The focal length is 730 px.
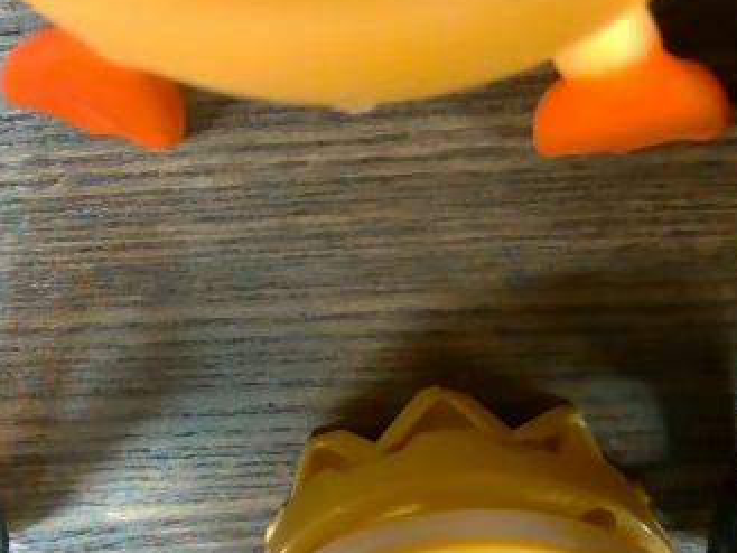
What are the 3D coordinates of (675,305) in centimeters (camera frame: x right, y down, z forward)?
(3.4, 0.3, 8.1)

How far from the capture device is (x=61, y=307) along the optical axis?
0.273 ft

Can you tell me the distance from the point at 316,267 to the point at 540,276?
0.97 inches

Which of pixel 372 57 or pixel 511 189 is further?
pixel 511 189

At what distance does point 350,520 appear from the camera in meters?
0.076

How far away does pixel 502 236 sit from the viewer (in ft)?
0.254

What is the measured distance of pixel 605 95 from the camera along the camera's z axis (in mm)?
55

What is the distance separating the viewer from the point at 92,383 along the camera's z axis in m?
0.088

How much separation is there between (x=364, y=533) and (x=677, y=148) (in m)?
0.050

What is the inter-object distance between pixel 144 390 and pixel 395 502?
0.112ft

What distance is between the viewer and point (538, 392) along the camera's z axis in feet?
0.287

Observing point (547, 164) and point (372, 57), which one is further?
point (547, 164)

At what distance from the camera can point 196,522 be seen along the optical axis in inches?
3.93

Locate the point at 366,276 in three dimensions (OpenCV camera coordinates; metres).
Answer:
(0.000, 0.000, 0.080)

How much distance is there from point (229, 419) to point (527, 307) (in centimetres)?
3.9

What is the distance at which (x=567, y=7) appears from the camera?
1.50 inches

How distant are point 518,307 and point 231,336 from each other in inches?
1.30

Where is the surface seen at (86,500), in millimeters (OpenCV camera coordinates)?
(-38, 30, 98)

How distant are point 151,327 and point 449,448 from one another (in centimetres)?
3.6

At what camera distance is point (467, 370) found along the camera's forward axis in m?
0.086
